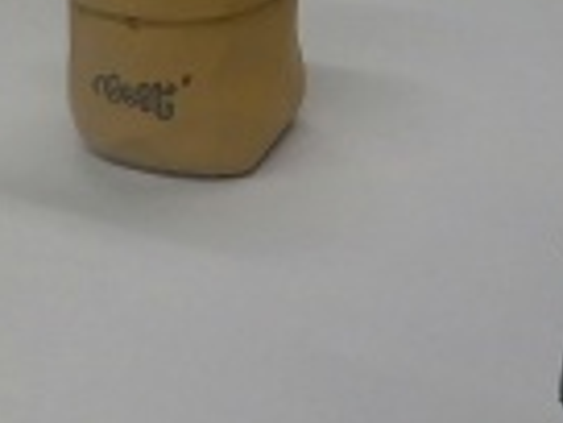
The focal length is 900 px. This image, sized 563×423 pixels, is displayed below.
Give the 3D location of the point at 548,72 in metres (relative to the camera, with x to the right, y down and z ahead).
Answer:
(0.101, -0.053, 0.363)

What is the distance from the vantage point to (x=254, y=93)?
296mm

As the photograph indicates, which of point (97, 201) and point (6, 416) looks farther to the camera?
point (97, 201)

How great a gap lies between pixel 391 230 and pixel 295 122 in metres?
0.075

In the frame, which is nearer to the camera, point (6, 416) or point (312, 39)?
point (6, 416)

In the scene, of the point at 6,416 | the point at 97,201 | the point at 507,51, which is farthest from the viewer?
the point at 507,51

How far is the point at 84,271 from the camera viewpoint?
0.887 ft

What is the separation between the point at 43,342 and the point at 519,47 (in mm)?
236

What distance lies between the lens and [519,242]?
0.901 feet

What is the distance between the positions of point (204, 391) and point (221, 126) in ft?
0.330

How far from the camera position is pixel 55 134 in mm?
342

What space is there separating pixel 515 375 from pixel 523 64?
0.568ft

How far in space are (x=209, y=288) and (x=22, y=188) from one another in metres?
0.091

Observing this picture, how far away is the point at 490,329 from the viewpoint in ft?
0.800

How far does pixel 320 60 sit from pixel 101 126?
111mm

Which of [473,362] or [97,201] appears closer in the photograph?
[473,362]

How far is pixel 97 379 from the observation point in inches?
9.12

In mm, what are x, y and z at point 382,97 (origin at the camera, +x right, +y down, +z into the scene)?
(37, -43, 353)

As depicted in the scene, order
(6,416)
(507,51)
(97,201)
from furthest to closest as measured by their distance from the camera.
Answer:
(507,51), (97,201), (6,416)

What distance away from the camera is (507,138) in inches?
12.74

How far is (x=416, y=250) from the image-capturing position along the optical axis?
0.894 feet

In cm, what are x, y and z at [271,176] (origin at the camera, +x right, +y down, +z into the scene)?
(-0.4, -1.2, 31.0)

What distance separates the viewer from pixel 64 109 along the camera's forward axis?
0.360m
